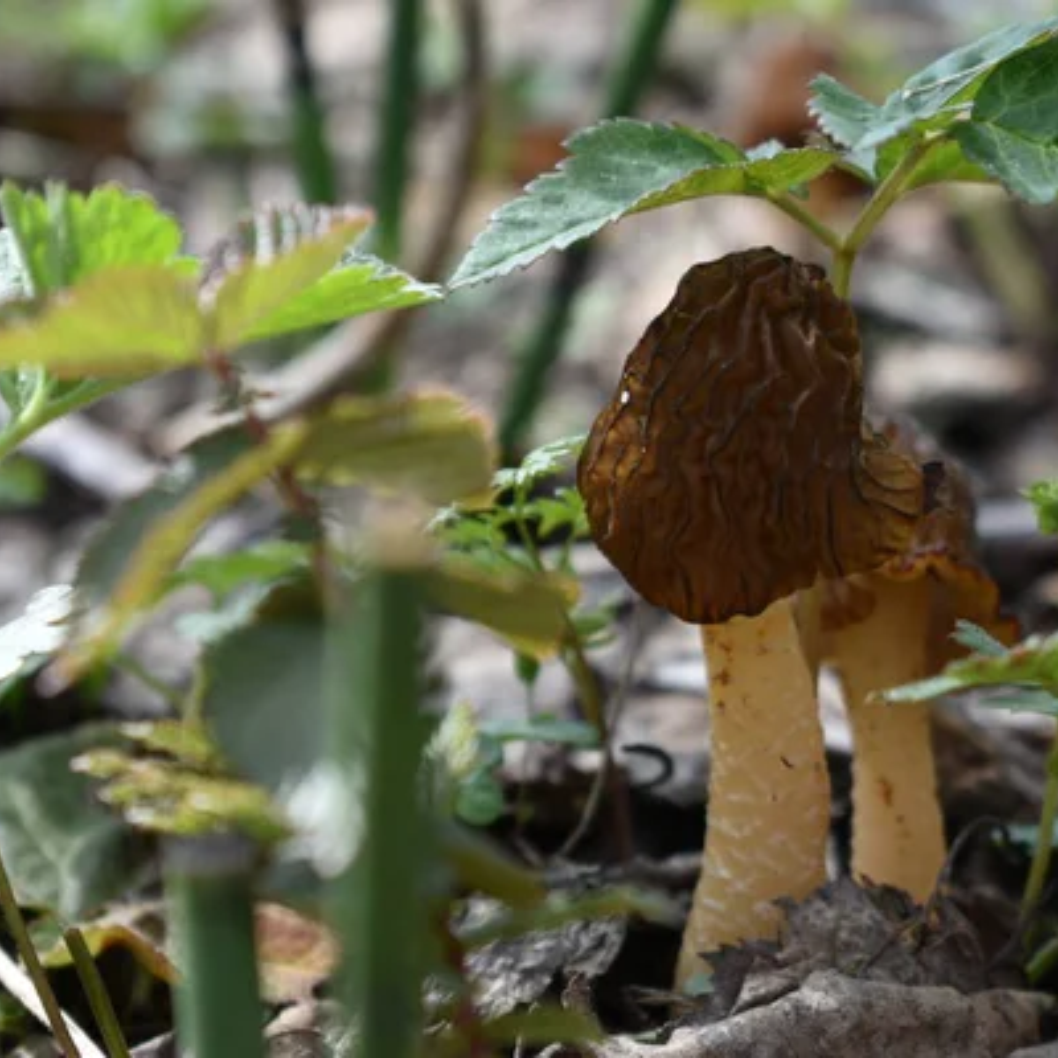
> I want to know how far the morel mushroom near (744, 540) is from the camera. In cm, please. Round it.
36cm
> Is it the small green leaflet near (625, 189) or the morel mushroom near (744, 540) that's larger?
the morel mushroom
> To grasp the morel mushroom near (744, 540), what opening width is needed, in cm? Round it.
4cm
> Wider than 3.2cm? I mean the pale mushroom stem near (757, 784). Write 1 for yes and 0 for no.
0
